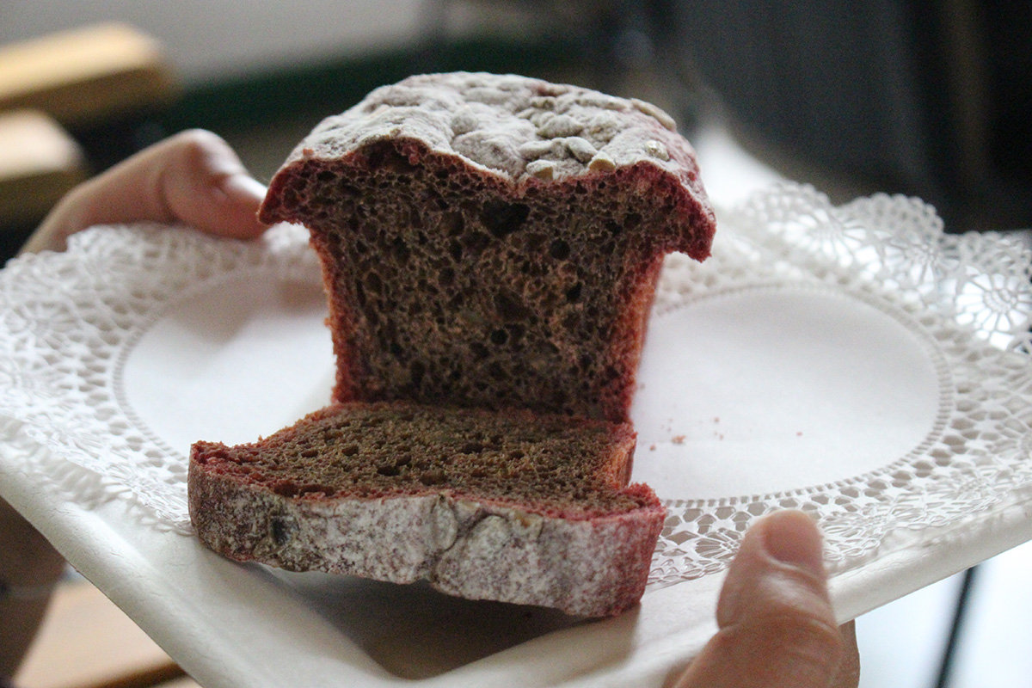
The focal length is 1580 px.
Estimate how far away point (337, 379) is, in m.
0.348
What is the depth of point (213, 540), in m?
0.288
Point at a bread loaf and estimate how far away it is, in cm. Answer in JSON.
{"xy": [469, 346], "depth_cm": 33.7}
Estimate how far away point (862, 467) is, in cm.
31.9
